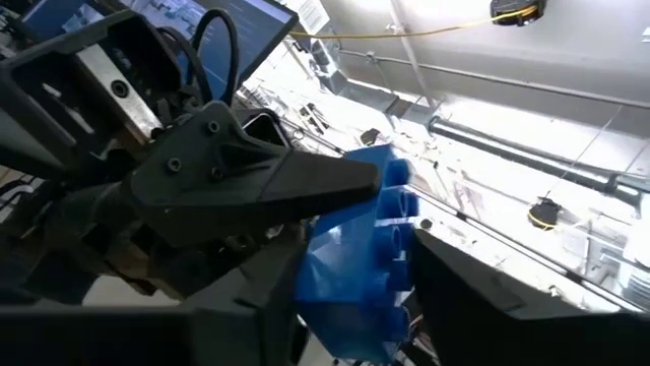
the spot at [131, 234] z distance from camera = 14.4 centimetres
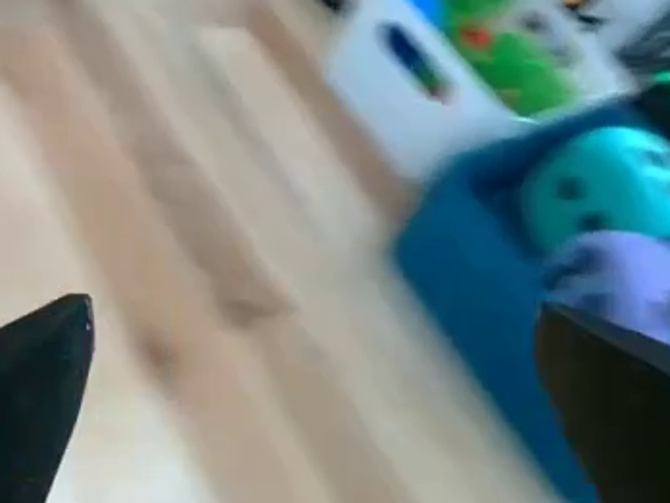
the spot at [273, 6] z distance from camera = 43.0 centimetres
